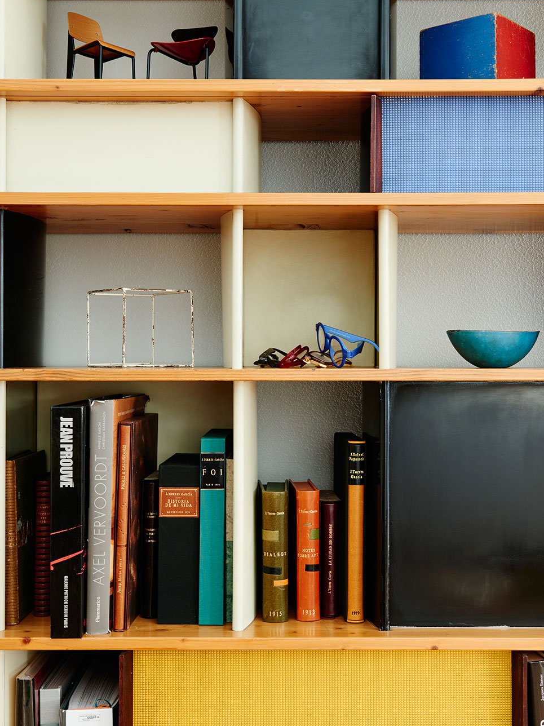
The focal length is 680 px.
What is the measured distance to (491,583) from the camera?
1.28m

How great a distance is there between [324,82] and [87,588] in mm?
1048

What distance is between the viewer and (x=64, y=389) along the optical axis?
162cm

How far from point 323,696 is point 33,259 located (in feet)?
3.49

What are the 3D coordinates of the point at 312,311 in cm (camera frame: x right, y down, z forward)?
(9, -12, 159)

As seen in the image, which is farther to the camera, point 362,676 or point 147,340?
point 147,340

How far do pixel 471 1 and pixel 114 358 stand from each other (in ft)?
3.96

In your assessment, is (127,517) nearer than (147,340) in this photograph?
Yes

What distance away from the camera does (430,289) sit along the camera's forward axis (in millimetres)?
1617

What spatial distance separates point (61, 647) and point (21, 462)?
1.17ft

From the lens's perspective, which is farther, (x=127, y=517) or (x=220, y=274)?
(x=220, y=274)

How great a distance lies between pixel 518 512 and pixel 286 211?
0.73m

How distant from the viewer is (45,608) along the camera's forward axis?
1390 millimetres

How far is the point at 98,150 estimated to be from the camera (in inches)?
51.9

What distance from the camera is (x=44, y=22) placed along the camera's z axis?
1.52m

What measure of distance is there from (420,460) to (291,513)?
286 millimetres

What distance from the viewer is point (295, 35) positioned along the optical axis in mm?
1311

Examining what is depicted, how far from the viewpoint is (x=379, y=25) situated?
50.9 inches

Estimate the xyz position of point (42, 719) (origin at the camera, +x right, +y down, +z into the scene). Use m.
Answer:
(-0.44, 0.68, 1.31)

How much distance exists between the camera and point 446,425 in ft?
4.19

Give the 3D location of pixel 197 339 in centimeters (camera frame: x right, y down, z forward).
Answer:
(-18, -6, 162)
